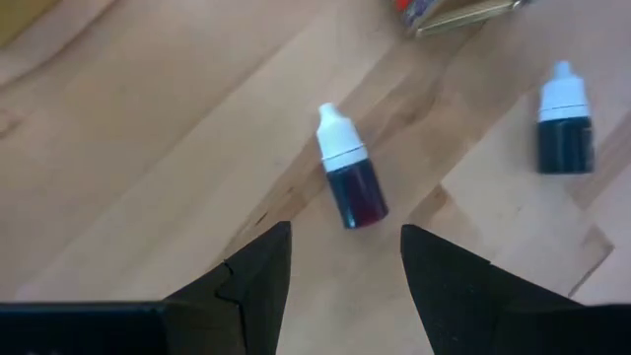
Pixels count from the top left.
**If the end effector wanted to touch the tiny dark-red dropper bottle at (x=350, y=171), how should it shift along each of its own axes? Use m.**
right 0.00 / up 0.02 / forward 0.02

